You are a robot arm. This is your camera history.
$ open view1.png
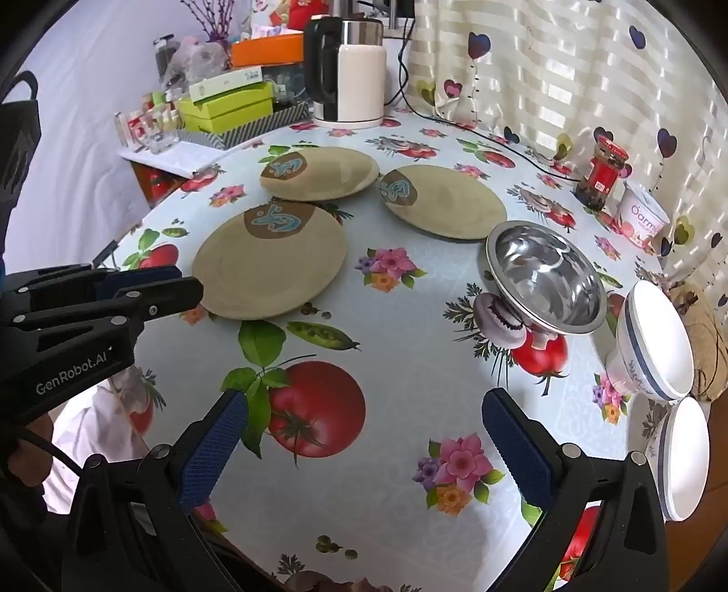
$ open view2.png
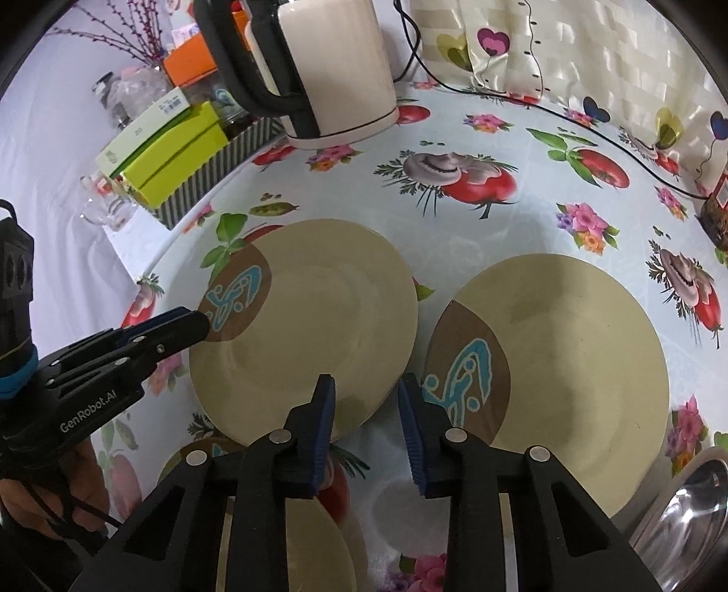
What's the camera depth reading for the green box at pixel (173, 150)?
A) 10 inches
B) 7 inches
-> A) 10 inches
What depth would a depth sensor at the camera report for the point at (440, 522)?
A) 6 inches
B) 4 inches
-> B) 4 inches
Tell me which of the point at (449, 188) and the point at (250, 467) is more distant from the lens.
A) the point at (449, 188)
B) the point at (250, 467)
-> A) the point at (449, 188)
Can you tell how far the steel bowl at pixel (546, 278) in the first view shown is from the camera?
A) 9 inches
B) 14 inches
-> A) 9 inches
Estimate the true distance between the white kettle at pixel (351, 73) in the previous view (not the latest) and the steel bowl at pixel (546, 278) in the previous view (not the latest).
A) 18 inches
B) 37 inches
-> A) 18 inches
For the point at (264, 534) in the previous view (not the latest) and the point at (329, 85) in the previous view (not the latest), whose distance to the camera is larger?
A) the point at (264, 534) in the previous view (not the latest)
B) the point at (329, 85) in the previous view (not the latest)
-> B) the point at (329, 85) in the previous view (not the latest)
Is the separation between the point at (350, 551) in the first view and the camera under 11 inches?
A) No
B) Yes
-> B) Yes
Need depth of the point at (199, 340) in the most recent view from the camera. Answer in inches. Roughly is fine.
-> 6 inches
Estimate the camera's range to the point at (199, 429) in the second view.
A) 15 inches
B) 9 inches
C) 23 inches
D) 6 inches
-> D) 6 inches
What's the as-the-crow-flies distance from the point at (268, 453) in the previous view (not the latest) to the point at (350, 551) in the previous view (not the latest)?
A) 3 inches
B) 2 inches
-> A) 3 inches
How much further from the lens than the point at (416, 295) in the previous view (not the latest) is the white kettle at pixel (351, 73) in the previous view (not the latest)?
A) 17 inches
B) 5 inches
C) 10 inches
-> B) 5 inches
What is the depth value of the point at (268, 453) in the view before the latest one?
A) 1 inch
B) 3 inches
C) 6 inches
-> C) 6 inches
